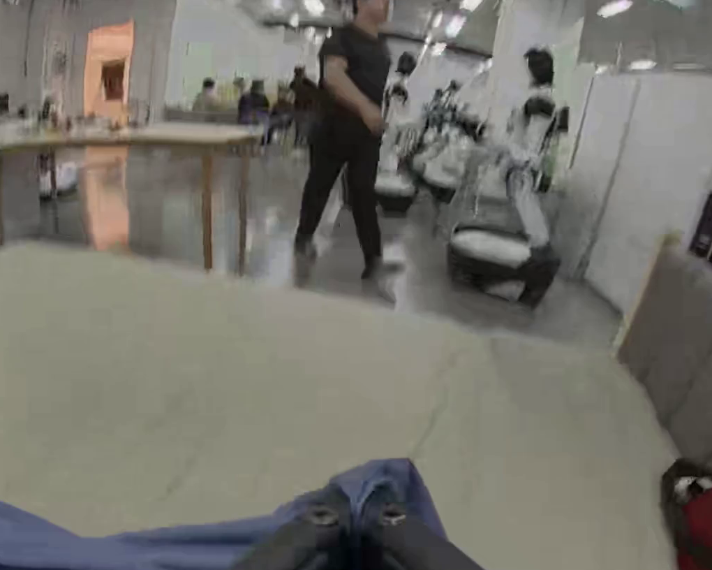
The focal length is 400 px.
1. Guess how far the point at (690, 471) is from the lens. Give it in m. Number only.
0.483
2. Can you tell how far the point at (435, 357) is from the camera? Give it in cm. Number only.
83.4
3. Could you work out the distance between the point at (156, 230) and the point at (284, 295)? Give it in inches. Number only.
87.8
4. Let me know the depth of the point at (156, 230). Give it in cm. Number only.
274.9
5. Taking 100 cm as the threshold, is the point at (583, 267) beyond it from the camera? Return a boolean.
True
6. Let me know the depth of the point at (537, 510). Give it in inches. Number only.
18.8
